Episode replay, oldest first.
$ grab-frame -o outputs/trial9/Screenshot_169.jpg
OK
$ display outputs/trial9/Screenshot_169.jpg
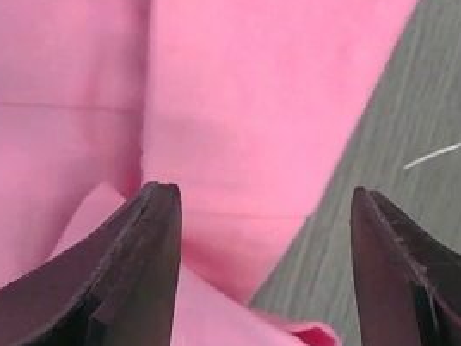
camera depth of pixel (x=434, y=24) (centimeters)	22.4
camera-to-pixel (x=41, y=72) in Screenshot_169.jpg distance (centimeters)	20.7
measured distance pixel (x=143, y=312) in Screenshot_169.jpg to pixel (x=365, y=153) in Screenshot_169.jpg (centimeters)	14.3
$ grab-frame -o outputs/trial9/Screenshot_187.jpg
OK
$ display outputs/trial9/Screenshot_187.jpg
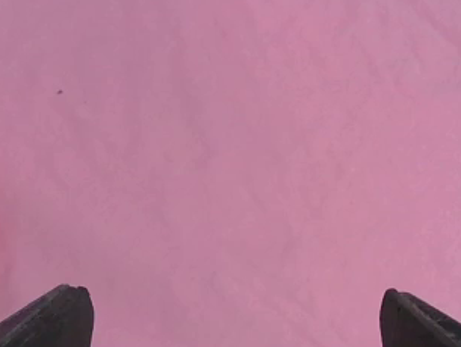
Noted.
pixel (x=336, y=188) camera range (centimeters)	40.3
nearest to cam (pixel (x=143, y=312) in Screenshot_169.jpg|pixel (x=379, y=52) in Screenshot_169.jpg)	pixel (x=143, y=312) in Screenshot_169.jpg
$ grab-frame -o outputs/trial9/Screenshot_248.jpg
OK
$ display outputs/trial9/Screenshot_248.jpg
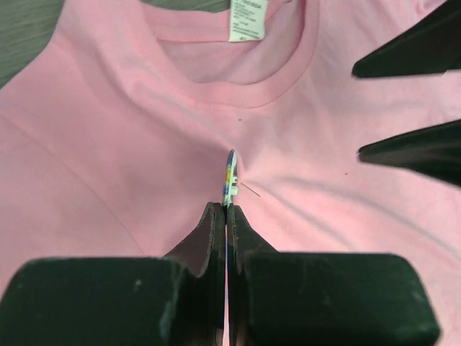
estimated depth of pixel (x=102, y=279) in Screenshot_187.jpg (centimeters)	36.3
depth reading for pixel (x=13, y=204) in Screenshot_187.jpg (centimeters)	36.0
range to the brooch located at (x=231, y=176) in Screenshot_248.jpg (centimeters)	13.8
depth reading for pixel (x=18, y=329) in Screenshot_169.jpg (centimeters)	7.5
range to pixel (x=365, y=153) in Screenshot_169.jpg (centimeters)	23.6
